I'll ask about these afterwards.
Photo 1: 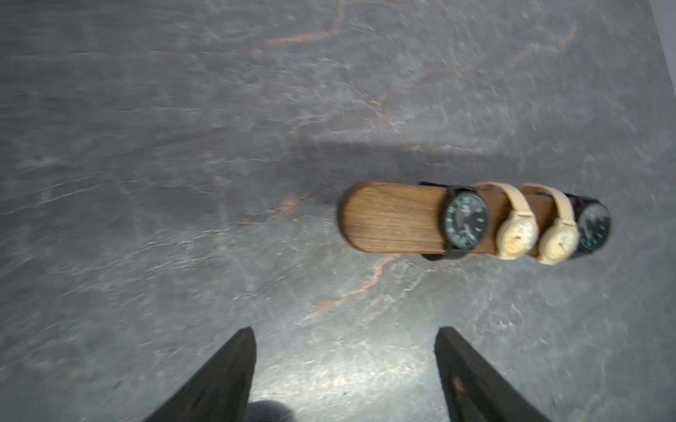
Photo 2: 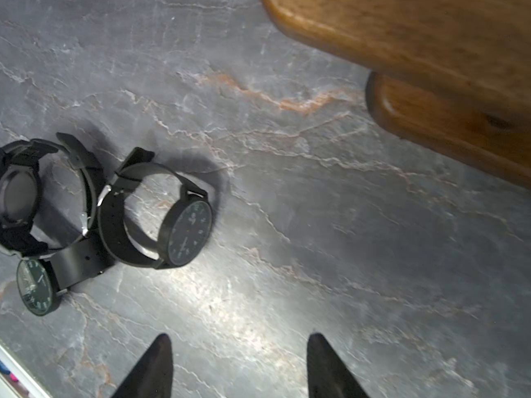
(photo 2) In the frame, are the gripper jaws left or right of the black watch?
right

